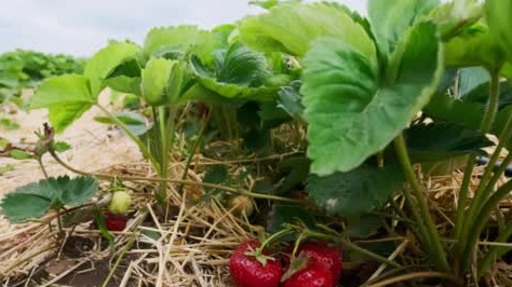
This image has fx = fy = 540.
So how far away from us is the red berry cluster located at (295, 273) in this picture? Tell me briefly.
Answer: Somewhere near 13.0 in.
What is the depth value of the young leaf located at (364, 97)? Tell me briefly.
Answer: 10.0 in.
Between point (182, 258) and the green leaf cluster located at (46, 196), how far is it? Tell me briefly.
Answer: Roughly 4.4 in.
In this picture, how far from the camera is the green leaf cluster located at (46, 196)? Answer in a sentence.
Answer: That's 15.9 in.
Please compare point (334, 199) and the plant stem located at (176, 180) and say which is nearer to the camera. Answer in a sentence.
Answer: That's point (334, 199).
